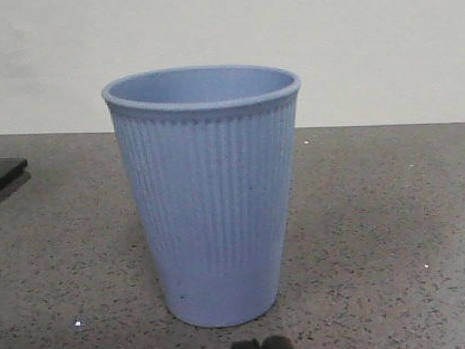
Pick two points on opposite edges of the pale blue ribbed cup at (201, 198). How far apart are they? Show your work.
Physical span ≈ 12.4 cm
Endpoints: (201, 67), (201, 325)
Span in pixels = 325 − 67 = 258 px
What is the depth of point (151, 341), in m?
0.248
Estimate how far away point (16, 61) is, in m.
0.534
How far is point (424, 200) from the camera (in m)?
0.382
